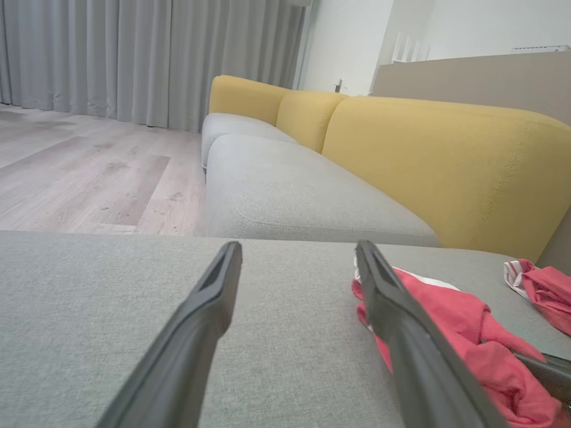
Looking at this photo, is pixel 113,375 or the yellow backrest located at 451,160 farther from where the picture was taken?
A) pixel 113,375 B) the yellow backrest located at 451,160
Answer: B)
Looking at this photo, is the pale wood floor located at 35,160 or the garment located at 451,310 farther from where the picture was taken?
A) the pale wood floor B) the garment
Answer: A)
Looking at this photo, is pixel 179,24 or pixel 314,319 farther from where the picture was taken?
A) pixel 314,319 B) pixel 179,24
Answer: B)
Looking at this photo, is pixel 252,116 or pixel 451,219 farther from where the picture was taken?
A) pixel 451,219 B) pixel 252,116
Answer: B)
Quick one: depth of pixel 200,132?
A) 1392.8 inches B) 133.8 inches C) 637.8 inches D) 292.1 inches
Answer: B)
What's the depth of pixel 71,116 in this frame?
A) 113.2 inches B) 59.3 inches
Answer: A)
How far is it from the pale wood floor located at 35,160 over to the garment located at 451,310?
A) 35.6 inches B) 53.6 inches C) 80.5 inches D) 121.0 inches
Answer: C)
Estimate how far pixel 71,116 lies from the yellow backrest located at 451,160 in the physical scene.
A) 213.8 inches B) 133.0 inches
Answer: B)
